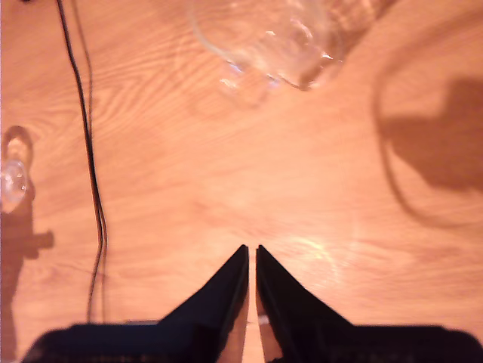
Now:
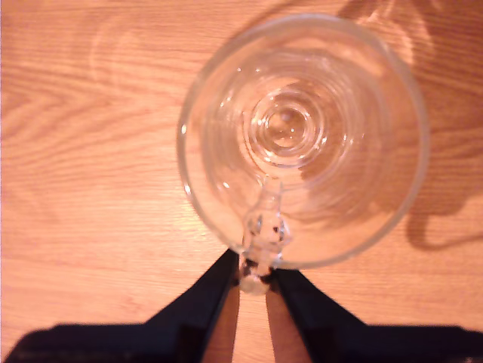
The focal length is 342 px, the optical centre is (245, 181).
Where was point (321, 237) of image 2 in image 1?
[315, 106]
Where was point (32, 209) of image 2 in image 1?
[132, 156]
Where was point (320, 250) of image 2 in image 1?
[317, 116]
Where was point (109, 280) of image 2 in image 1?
[182, 192]
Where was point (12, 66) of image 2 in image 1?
[112, 70]
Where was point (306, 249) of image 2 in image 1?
[307, 119]
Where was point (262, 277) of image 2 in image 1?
moved
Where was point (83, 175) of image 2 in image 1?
[157, 122]
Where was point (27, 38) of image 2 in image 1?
[117, 50]
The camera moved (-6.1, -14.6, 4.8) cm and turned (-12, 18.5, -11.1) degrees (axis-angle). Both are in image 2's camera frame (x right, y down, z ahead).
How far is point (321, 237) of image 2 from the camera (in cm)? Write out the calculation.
In image 1: (315, 106)
Lens distortion: small
With the camera's turn undone = (315, 106) rotated by (12, -18.5, 11.1) degrees = (226, 34)
Parallax in y = 34 - 237 = -203 px
Pixels from centre = 34 - 181 = -147 px
Depth = (focal length × move down - pixels from centre × move ahead) / parallax = (342 × (-14.6) - (-147) × 4.8) / (-203) = (-4993.2 - (-705.6)) / (-203) = -4287.6 / (-203) = 21.1 cm
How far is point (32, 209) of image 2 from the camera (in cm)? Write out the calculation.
In image 1: (132, 156)
Lens distortion: small
With the camera's turn undone = (132, 156) rotated by (12, -18.5, 11.1) degrees = (-3, 30)
Parallax in y = 30 - 209 = -179 px
Pixels from centre = 30 - 181 = -151 px
Depth = (focal length × move down - pixels from centre × move ahead) / parallax = (342 × (-14.6) - (-151) × 4.8) / (-179) = (-4993.2 - (-724.8)) / (-179) = -4268.4 / (-179) = 23.8 cm
